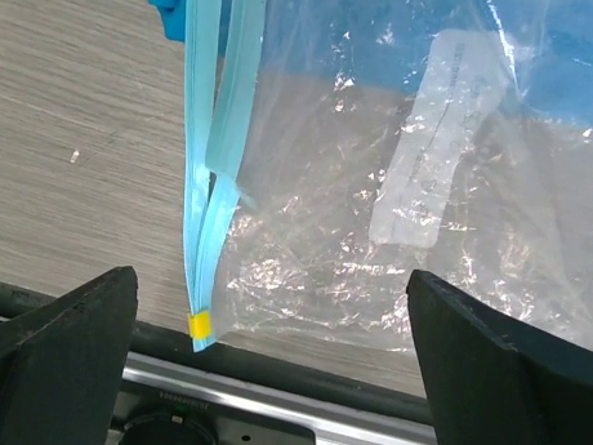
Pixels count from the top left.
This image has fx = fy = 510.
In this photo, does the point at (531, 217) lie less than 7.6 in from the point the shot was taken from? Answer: No.
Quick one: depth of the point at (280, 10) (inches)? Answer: I'd say 8.5 in.
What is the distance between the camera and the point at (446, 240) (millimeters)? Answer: It's roughly 289 mm from the lens.
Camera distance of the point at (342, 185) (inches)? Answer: 10.7 in, roughly.
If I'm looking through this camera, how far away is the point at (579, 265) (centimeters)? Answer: Roughly 30.1 cm from the viewpoint.
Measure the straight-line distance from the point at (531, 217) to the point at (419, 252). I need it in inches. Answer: I'd say 2.5 in.
